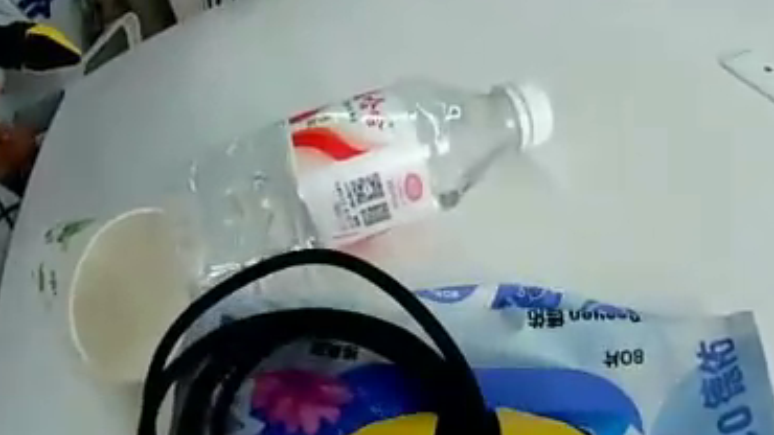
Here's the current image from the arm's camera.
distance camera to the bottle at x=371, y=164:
16.1 centimeters
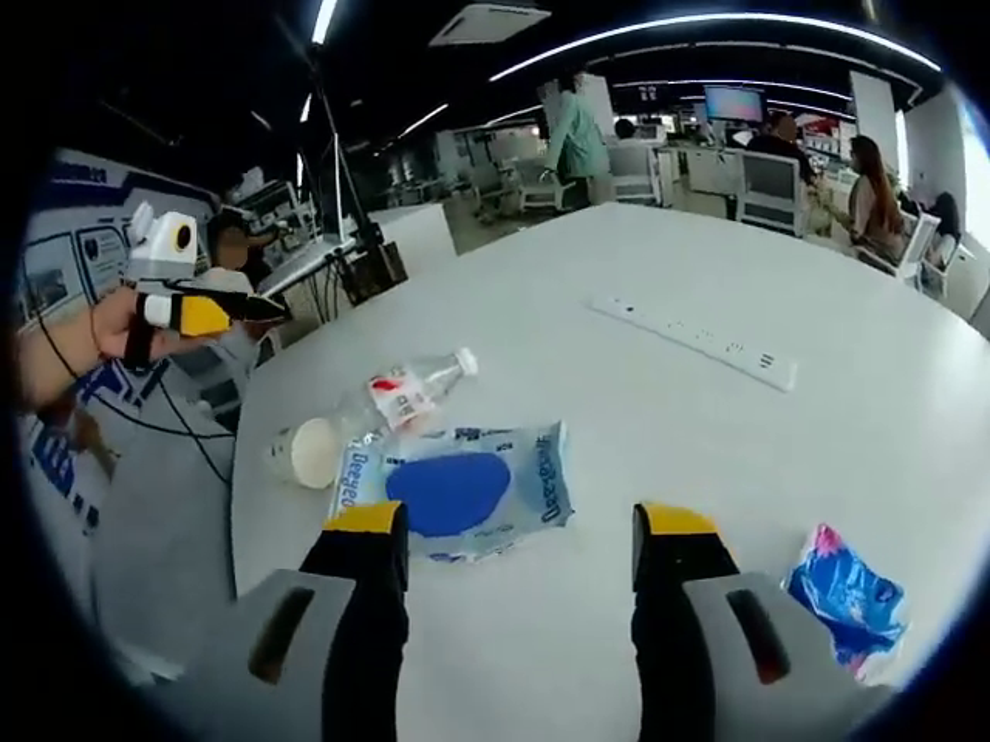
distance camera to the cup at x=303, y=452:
25.9 centimeters
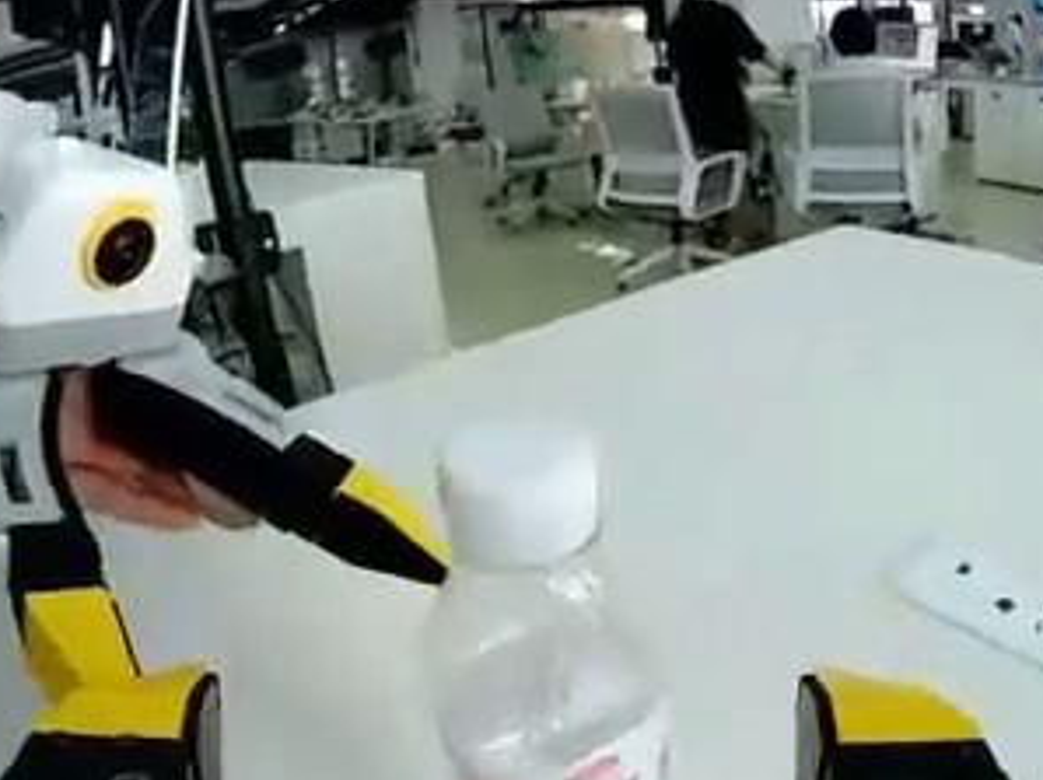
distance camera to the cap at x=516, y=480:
13.4 centimeters
